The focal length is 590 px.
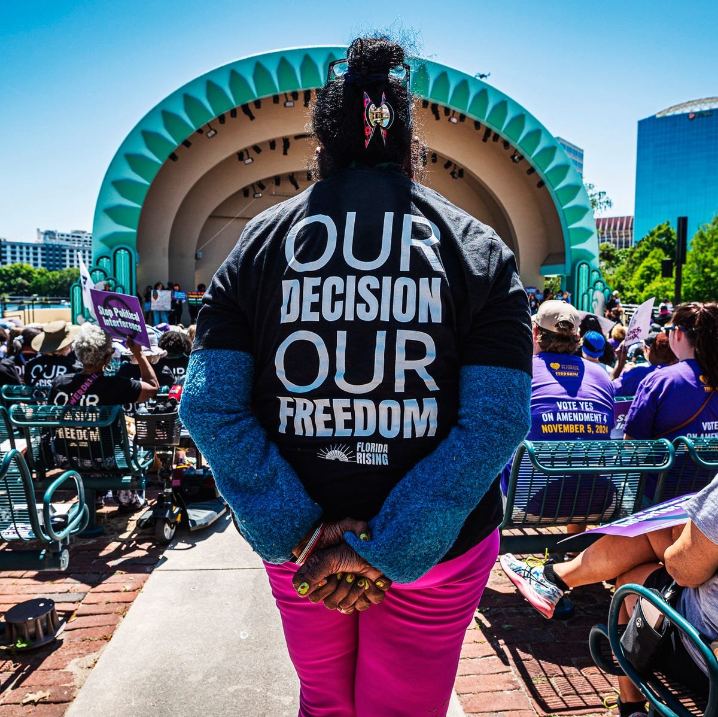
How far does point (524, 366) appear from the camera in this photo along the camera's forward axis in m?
1.37

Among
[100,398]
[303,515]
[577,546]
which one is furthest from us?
[100,398]

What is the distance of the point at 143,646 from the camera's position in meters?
3.03

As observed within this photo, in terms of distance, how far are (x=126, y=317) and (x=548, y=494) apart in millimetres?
3575

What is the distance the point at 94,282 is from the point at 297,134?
29.5ft

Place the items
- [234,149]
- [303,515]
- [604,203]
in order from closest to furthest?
[303,515], [234,149], [604,203]

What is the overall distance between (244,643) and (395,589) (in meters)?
2.02

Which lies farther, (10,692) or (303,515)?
(10,692)

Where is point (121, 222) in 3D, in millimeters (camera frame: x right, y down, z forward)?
(-7018, -4017, 17422)

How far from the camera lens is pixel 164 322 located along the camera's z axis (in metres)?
19.0

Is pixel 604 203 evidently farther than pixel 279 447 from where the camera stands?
Yes

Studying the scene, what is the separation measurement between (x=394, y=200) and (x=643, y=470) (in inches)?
96.6

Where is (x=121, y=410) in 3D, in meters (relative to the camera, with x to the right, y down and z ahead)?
(-1.69, 0.37, 4.18)

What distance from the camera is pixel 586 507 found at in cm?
333

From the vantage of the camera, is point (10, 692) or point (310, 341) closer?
point (310, 341)

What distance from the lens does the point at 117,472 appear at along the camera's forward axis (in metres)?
4.27

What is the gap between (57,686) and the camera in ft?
9.06

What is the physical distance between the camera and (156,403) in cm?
569

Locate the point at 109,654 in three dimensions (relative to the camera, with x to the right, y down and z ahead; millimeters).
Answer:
(-1247, 1481, 2955)

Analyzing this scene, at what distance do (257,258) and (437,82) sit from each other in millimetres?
18749

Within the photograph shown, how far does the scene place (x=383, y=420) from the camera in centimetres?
134

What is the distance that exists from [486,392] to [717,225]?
124ft

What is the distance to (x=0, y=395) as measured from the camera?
18.2 ft
